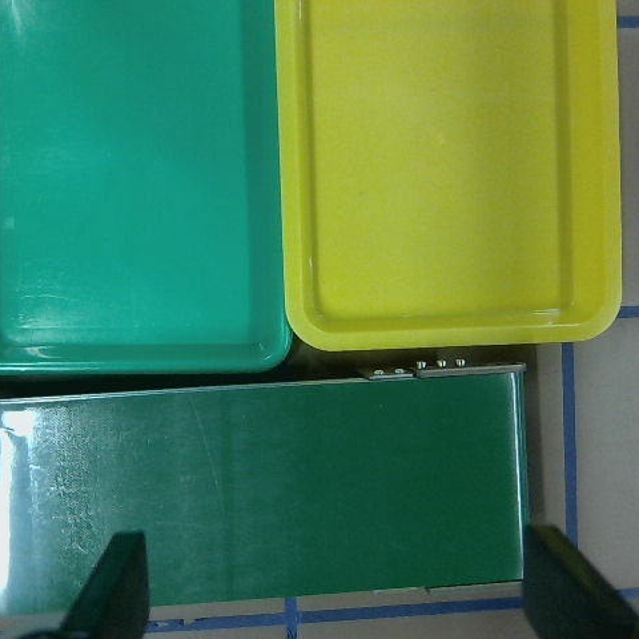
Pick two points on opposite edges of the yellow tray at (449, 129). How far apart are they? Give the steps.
Real size ≈ 26.4 cm
Opposite edges: (282, 175), (618, 167)
Apparent size = √((618 − 282)² + (175 − 167)²) = 336 px
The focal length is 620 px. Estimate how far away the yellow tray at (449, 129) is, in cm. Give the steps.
Depth = focal length × real size ÷ apparent size = 620 × 26.4 ÷ 336 = 48.7 cm
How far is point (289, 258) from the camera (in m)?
0.474
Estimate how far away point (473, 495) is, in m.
0.443
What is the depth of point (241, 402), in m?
0.432
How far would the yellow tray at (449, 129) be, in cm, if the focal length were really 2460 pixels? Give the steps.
Depth = focal length × real size ÷ apparent size = 2460 × 26.4 ÷ 336 = 193.3 cm
